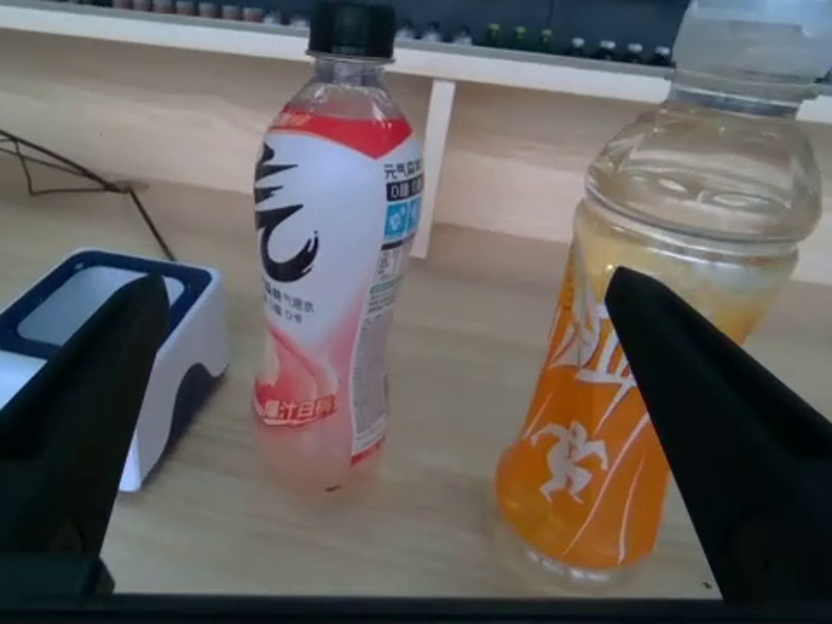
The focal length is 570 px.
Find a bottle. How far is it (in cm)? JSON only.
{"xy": [338, 167], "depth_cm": 18.4}
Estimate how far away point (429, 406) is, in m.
0.332
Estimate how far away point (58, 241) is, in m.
0.480
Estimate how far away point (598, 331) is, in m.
0.186
